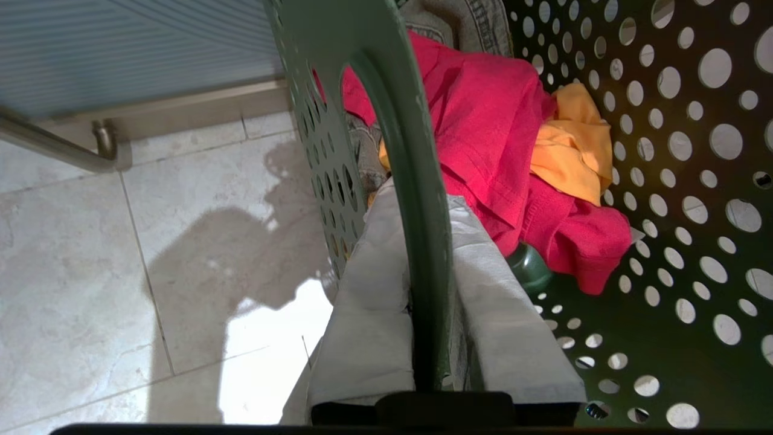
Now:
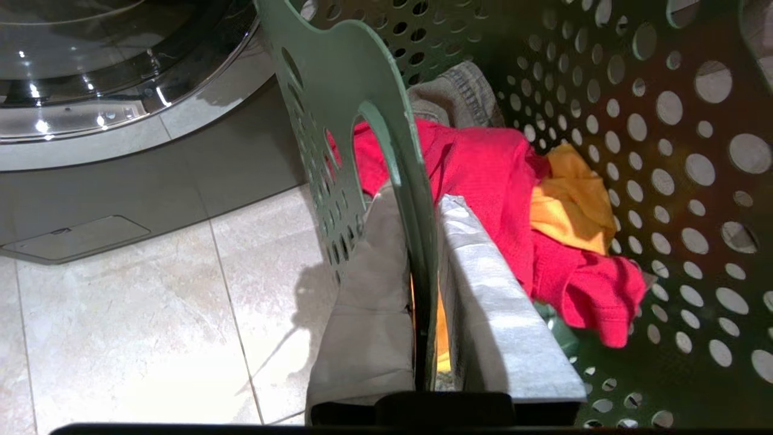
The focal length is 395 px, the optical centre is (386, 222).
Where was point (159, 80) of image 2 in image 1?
out of view
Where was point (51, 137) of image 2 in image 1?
out of view
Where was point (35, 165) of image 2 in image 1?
out of view
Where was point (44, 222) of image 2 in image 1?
out of view
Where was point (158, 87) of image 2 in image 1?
out of view
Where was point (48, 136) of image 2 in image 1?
out of view
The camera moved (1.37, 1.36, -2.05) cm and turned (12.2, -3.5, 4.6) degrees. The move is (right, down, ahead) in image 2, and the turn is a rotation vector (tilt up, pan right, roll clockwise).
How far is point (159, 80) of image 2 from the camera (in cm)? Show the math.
Same point in image 1: out of view, so can't triangulate
Estimated depth ≈ 36.2 cm
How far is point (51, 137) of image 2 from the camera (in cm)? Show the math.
Same point in image 1: out of view, so can't triangulate
Estimated depth ≈ 35.6 cm
